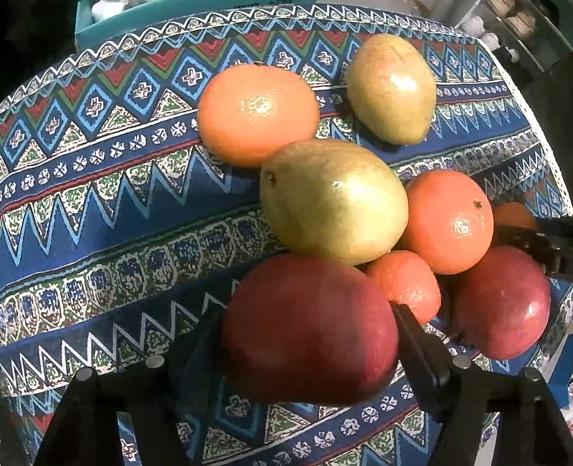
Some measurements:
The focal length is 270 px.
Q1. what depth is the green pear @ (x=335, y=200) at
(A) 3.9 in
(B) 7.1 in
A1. (A)

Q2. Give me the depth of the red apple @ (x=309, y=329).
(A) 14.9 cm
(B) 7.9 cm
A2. (B)

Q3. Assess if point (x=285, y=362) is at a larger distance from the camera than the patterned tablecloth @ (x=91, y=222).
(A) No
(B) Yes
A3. (A)

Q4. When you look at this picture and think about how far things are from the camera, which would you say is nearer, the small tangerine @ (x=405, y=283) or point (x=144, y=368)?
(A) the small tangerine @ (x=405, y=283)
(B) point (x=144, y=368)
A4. (B)

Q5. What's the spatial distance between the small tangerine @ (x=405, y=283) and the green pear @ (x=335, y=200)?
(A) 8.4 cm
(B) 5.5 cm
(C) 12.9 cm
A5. (B)

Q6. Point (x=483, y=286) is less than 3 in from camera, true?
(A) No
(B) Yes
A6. (A)

